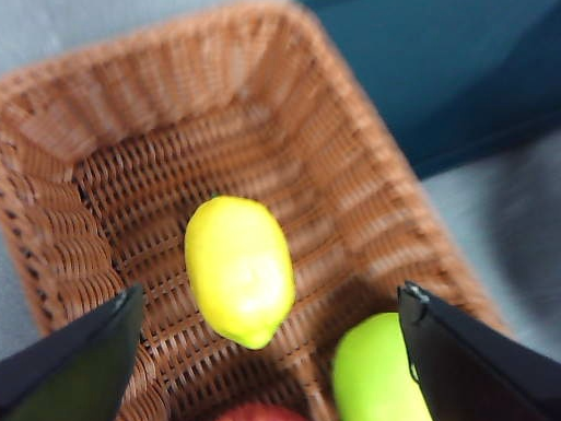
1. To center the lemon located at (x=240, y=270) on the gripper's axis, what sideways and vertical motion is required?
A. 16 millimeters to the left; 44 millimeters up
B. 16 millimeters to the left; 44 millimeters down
B
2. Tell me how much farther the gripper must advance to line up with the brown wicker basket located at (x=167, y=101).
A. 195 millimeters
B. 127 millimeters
A
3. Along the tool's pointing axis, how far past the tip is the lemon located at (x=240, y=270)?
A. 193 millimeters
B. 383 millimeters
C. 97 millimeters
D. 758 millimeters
C
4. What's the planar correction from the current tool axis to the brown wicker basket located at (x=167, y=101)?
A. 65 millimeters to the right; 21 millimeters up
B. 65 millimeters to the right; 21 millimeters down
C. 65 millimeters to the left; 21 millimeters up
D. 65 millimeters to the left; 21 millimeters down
C
